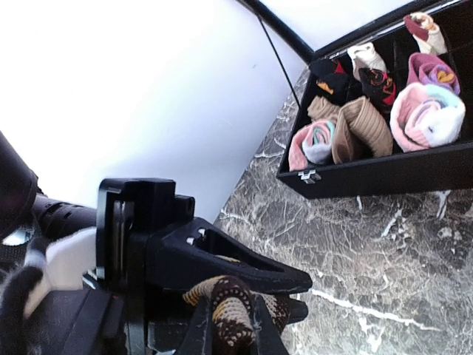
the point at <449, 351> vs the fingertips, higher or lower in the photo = lower
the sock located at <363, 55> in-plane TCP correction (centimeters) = right by 20.4, up by 11.8
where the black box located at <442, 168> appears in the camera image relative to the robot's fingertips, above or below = above
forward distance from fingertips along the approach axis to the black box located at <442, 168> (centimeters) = 10.9
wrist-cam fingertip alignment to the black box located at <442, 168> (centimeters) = right by 20.4, up by 1.6
